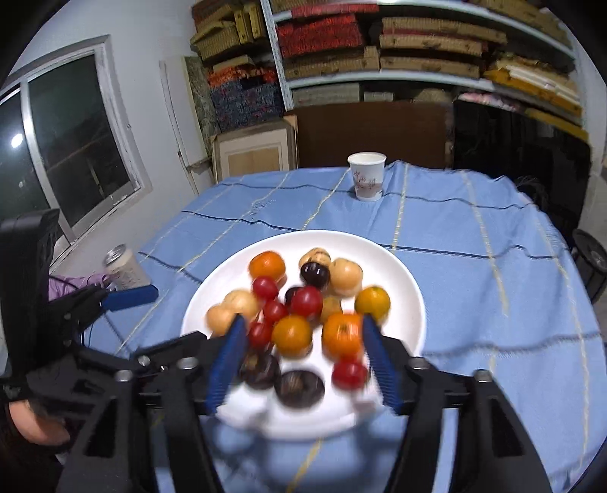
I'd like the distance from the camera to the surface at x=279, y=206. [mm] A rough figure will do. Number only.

482

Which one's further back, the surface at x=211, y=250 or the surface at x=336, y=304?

surface at x=211, y=250

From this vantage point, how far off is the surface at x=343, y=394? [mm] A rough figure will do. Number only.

175

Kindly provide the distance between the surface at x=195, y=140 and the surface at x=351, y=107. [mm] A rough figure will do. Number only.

1050

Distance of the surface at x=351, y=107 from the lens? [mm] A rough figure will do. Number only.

1031

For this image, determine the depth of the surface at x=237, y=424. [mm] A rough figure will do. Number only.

143

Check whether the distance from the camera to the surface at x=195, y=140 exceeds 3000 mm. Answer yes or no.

No.

